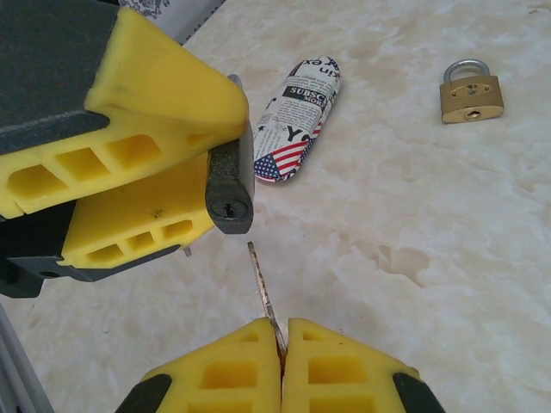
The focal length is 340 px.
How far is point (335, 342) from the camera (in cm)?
7.6
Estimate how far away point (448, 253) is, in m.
0.253
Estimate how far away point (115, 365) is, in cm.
31.0
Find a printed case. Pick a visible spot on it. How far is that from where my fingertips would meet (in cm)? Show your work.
Where the fingertips would meet: at (277, 338), depth ≈ 9.3 cm
Printed case: at (297, 116), depth ≈ 34.3 cm
Forward = object depth - fingertip depth = 34.3 - 9.3 = 25.0 cm
Right of the fingertips ≈ 2.1 cm
Down from the fingertips ≈ -13.0 cm
Distance = √(forward² + right² + down²) = √(25.0² + 2.1² + (-13.0)²) = 28.3 cm
